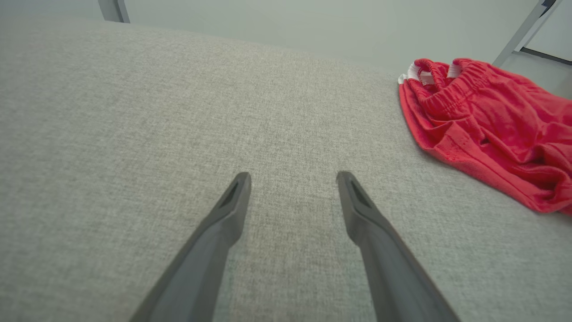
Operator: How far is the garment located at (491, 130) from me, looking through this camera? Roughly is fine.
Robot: 0.16 meters
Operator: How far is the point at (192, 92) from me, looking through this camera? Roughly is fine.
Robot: 0.16 meters
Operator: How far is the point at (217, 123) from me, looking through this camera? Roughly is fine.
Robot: 0.14 meters
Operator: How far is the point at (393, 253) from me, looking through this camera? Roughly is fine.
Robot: 0.07 meters
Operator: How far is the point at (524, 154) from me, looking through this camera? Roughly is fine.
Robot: 0.15 meters
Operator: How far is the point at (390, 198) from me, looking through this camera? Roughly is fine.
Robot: 0.12 meters
